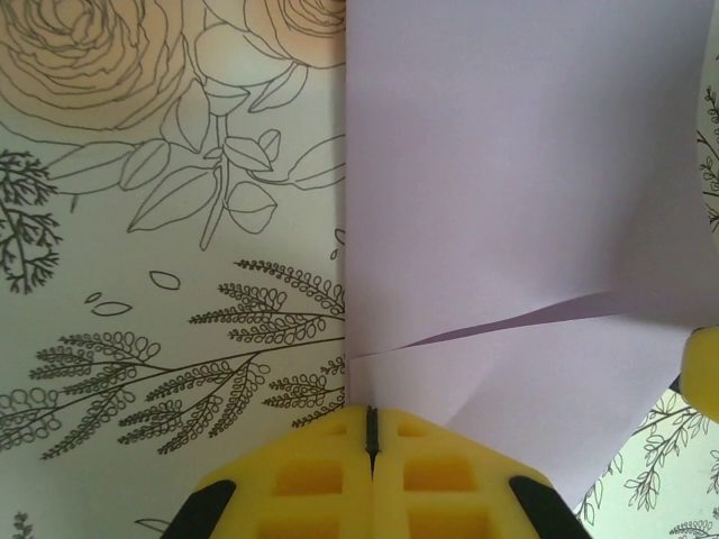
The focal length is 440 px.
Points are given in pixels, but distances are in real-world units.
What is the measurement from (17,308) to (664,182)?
146 millimetres

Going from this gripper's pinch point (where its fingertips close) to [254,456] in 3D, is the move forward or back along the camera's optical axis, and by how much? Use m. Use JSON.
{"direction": "back", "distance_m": 0.022}

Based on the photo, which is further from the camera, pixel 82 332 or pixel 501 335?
pixel 501 335

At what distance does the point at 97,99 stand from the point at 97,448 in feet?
0.204

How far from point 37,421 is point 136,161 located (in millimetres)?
49

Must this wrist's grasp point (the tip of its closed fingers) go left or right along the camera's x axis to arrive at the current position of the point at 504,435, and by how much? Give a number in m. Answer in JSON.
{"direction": "right", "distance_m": 0.033}

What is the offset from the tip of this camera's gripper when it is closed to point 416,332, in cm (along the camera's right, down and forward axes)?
(1.0, -2.1, 0.3)

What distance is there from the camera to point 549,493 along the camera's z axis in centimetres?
6.0

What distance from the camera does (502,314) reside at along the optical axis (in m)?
0.103

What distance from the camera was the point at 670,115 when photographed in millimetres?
112

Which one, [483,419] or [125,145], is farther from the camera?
[483,419]

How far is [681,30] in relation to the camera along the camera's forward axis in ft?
0.361

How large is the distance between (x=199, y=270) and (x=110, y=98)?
33mm

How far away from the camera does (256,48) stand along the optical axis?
80 millimetres

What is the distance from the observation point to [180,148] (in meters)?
0.078

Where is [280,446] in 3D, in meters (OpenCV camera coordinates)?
(-0.014, 0.030, 0.075)

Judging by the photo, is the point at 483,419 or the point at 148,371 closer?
the point at 148,371

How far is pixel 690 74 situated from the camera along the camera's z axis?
113 mm

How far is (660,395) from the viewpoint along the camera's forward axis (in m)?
0.122

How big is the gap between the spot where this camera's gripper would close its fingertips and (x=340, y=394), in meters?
0.010

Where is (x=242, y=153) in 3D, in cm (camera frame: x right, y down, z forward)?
(-2.3, -2.2, 8.2)

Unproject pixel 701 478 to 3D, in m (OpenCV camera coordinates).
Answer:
(0.104, 0.064, 0.133)

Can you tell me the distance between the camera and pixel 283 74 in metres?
0.082

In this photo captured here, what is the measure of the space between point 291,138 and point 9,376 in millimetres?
65
